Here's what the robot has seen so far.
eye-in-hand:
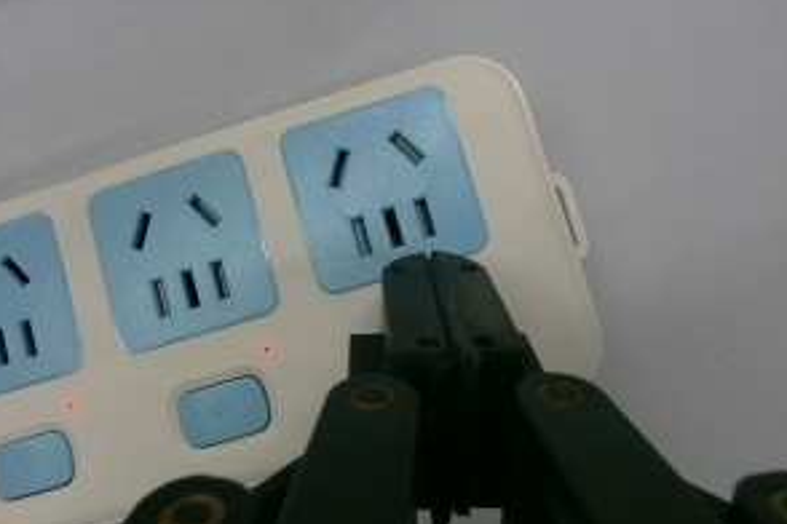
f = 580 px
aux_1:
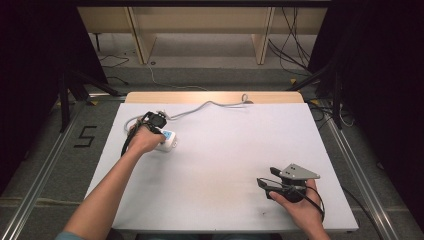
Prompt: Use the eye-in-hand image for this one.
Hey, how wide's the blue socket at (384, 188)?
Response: 3.4 centimetres

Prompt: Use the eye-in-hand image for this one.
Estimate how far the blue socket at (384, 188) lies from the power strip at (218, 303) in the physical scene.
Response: 4.0 centimetres

